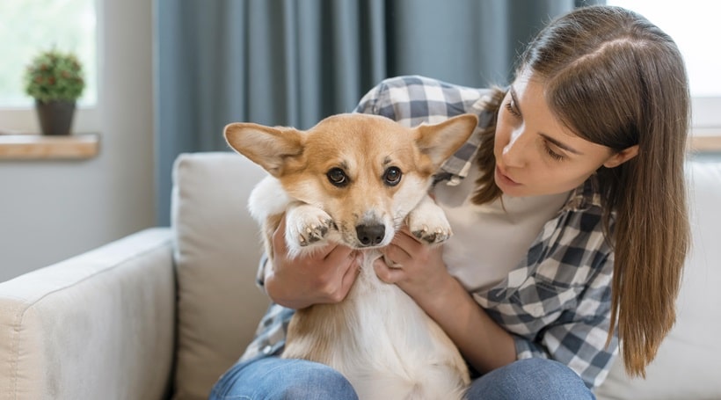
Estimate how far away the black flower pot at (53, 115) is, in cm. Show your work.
Edge pixels: (35, 108), (75, 108)
True size ~ 15.1 cm
Size in pixels = 75 - 35 = 40 px
Focal length ~ 660 px
Distance = focal length * true size / size in pixels = 660 * 15.1 / 40 = 249.2 cm
